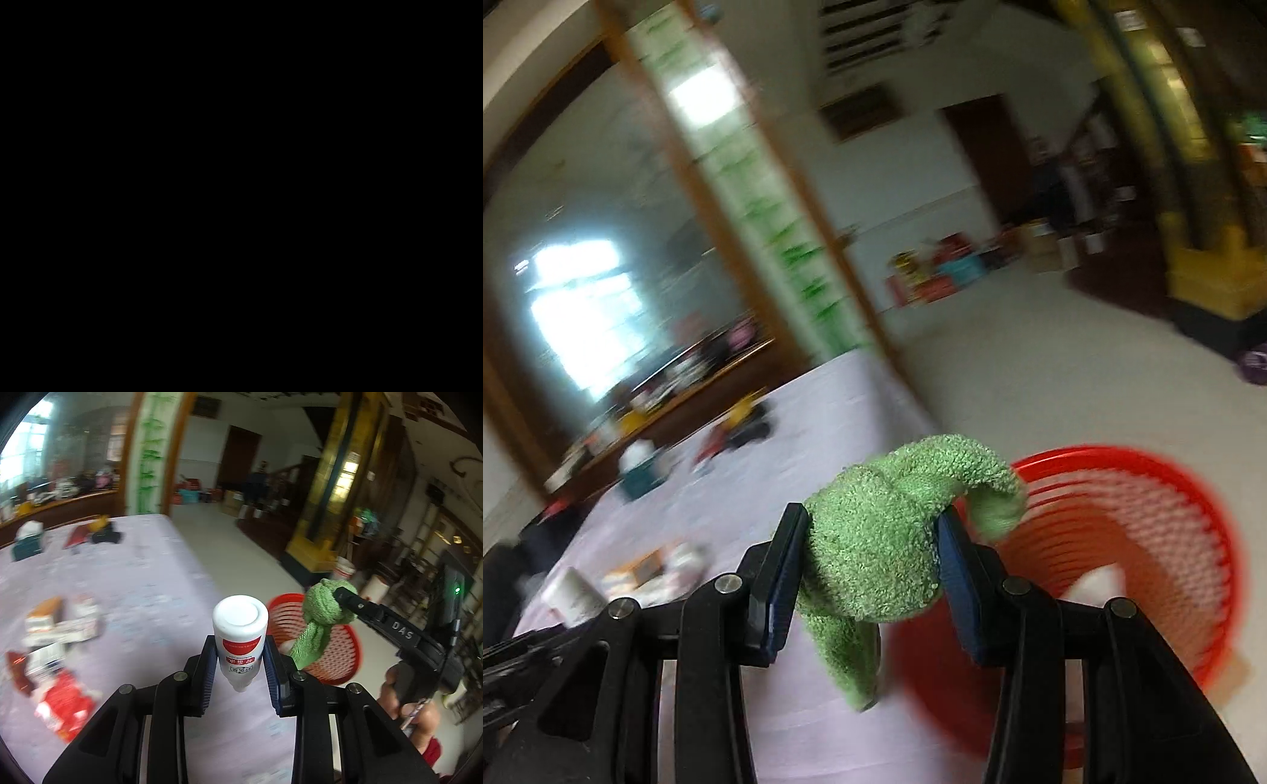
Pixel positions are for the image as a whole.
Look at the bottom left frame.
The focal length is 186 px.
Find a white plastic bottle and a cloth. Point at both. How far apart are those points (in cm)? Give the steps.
White plastic bottle: pixel (240, 630), depth: about 9.1 cm
Cloth: pixel (323, 612), depth: about 19.1 cm
Gap in the image plane: about 9.2 cm
Depth gap = 19.1 - 9.1 = 10.0 cm
Total distance = sqrt(gap in the image plane^2 + depth gap^2) = sqrt(9.2^2 + 10.0^2) = 13.6 cm
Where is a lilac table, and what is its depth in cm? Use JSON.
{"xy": [145, 579], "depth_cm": 35.0}
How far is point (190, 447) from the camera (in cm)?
313.5
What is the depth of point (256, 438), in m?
3.58
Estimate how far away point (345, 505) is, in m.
1.45
